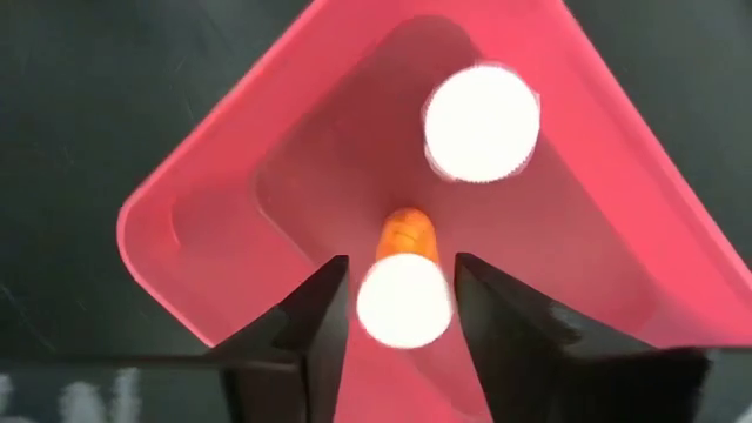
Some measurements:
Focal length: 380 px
Say whether the bright red plastic bin at [294, 223] is less than 100 mm from the pincer tips.
A. No
B. Yes
B. Yes
